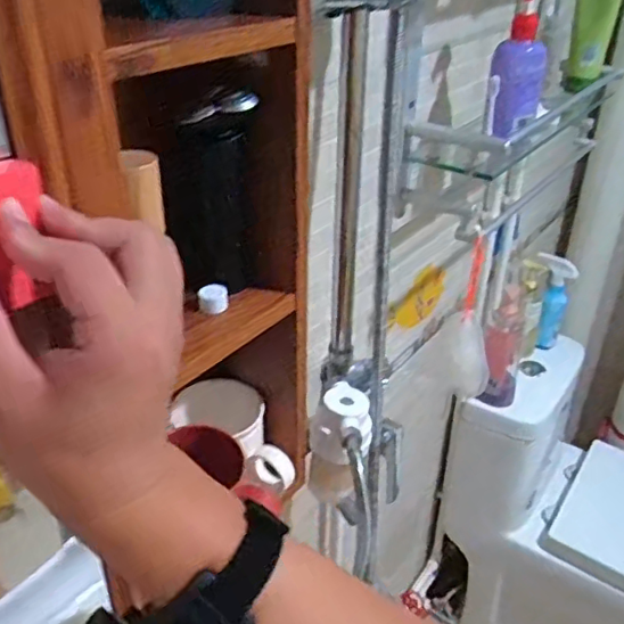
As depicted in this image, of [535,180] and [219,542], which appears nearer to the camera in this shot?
[219,542]

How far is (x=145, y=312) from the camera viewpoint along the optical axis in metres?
0.277

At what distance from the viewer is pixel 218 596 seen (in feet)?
1.038

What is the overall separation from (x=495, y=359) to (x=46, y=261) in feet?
3.733

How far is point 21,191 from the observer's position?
282 millimetres

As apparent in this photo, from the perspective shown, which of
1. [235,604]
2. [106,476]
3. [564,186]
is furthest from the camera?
[564,186]

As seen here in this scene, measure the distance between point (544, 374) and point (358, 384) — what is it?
79.9cm

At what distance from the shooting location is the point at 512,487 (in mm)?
1433

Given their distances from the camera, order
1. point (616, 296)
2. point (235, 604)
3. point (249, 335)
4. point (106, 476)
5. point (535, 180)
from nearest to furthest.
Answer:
point (106, 476) < point (235, 604) < point (249, 335) < point (535, 180) < point (616, 296)

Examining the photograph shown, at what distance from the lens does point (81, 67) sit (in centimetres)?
28.8

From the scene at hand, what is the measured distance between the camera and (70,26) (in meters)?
0.278

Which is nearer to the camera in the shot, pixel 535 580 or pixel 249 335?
pixel 249 335

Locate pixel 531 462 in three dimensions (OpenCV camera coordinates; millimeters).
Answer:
(476, 327, 1414)

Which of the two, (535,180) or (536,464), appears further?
(536,464)

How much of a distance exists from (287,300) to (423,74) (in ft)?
1.332

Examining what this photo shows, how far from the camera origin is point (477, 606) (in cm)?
161.5

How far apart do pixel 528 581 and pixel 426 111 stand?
1132 mm

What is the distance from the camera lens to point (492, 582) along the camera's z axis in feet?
5.095

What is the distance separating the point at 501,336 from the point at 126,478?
107.9cm

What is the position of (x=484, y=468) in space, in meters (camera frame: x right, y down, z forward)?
(0.378, 0.343, 1.429)

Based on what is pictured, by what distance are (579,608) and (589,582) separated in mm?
124

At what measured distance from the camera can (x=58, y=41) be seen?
0.907ft

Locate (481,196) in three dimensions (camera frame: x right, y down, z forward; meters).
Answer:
(0.285, -0.195, 1.096)
